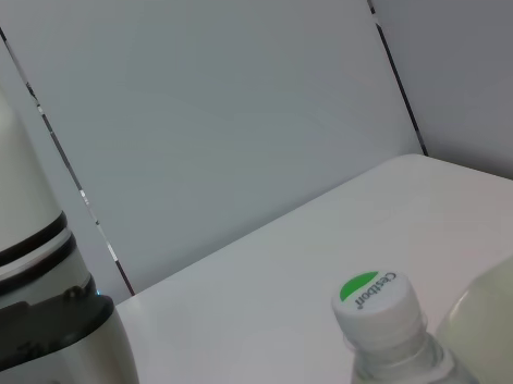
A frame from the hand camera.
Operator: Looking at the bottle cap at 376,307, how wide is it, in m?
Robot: 0.031
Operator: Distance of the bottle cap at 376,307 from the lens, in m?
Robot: 0.253
